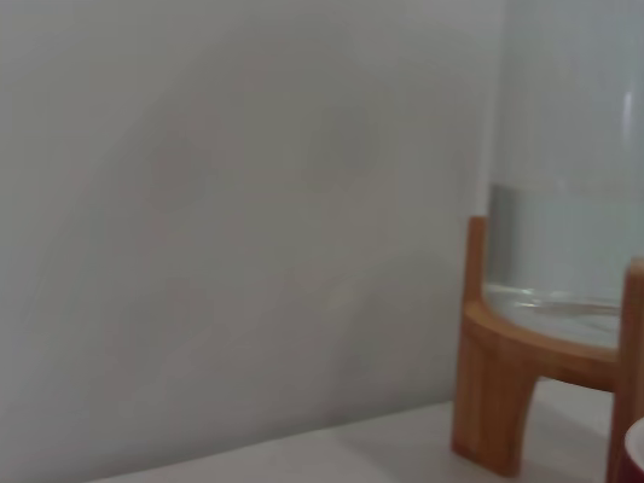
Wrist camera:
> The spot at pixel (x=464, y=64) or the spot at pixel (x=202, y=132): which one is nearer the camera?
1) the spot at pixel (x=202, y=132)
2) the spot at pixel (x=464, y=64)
1) the spot at pixel (x=202, y=132)
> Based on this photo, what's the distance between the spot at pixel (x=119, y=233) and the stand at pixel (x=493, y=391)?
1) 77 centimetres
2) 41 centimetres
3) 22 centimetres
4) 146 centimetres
3) 22 centimetres
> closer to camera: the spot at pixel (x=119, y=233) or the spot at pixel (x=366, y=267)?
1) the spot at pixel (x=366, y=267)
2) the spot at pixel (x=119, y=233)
2) the spot at pixel (x=119, y=233)
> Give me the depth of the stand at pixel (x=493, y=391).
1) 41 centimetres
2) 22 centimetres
1) 41 centimetres
